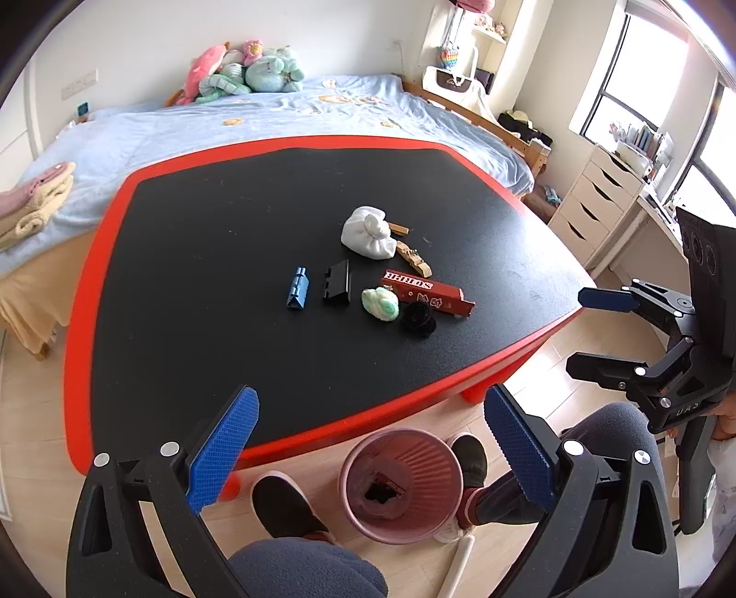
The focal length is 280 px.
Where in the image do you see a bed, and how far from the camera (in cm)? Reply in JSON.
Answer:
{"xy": [258, 120], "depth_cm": 69.1}

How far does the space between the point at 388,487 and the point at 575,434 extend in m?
0.425

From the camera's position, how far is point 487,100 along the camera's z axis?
1.496 m

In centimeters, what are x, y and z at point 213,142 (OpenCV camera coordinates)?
(-41.6, -44.5, 56.1)

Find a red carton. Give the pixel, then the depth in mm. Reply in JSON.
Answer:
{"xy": [428, 292], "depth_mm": 263}

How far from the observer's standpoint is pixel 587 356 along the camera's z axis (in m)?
0.130

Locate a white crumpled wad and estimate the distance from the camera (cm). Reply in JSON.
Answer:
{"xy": [368, 232], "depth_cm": 27.3}

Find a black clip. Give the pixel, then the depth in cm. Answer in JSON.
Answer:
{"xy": [337, 282], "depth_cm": 25.5}

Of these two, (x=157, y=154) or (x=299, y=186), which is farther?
(x=157, y=154)

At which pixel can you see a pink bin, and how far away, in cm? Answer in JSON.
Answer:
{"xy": [401, 483], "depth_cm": 55.5}

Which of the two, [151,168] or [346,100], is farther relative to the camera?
[346,100]

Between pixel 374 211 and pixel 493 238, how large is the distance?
18.7 cm

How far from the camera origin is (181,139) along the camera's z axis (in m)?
0.570

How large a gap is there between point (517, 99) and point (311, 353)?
8.399ft

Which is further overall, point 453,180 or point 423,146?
point 423,146

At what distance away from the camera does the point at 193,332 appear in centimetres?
20.7

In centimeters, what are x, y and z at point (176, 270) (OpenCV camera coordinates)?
(-20.1, -4.3, 24.0)

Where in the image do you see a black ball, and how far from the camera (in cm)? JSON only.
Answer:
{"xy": [419, 319], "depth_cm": 24.0}

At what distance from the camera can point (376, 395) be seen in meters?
0.210

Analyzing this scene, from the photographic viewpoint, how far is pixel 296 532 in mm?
408

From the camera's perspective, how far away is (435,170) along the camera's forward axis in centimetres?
48.1

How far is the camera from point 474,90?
4.412 feet

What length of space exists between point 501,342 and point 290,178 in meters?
0.353
